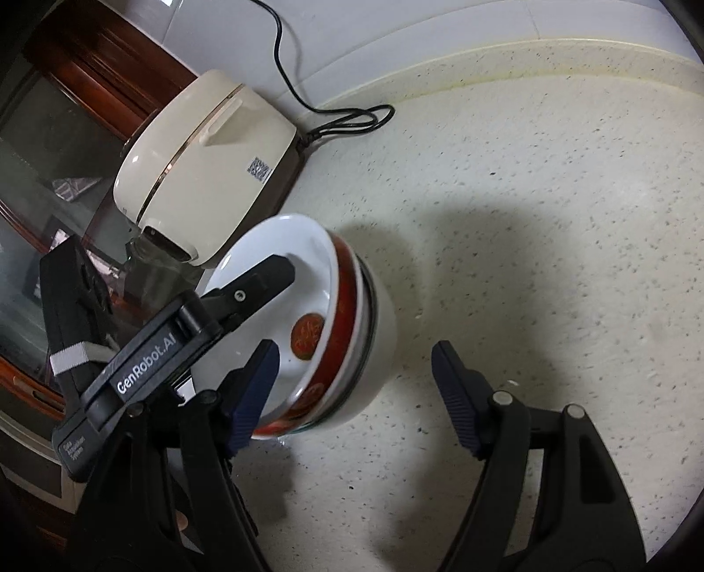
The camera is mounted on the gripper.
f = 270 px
Is it the surface at x=178, y=255 or the rice cooker at x=206, y=167 that's closer to the camera? Answer in a sentence.
Comparing the surface at x=178, y=255 and the rice cooker at x=206, y=167, the smaller distance from the camera belongs to the rice cooker at x=206, y=167.
Estimate the distance from the camera to the surface at x=522, y=342. Measure in cm. No need to be exact. Answer in a sentence.
Seen from the camera, the surface at x=522, y=342 lies at a depth of 11 centimeters.
Answer this for the image: the surface at x=507, y=156 closer to the camera than the surface at x=329, y=377? Yes or no?
no
Quick one: how much further out is the surface at x=361, y=152 than the surface at x=558, y=181, in cm? No need to be exact. Answer in a sentence.
Along the optical axis, the surface at x=361, y=152 is offset behind the surface at x=558, y=181 by 16 centimeters.
What's the z-distance of the surface at x=435, y=88 from the camera, in cm? No need to be exact. Answer in a sentence.
By my estimate, the surface at x=435, y=88 is 27 centimeters from the camera.
Estimate the distance that separates the surface at x=435, y=88 and the rice cooker at x=206, y=167. Measure in cm. No need to be exact. Answer in a sentence.
The rice cooker at x=206, y=167 lies at a distance from the surface at x=435, y=88 of about 29 centimeters.
